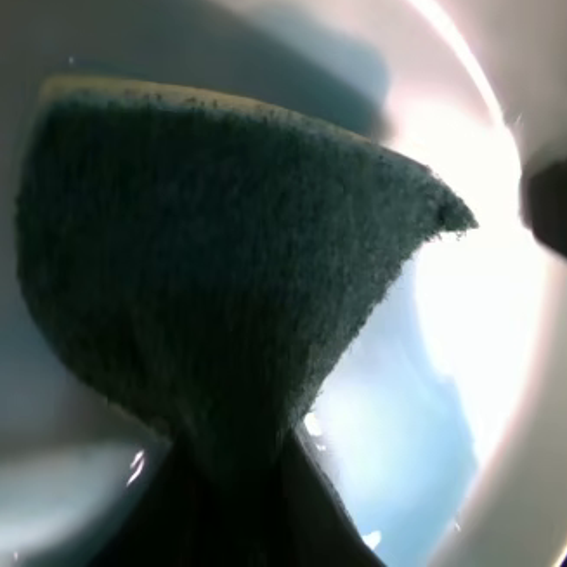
(1) How wide is the teal sponge from the gripper's point of view? A rough figure will do. Say it as you would aloud.
Solution: Five centimetres
(2) Tell me the distance from the viewpoint to the teal sponge. A rough figure will do. Say it as you would aloud.
Solution: Eight centimetres
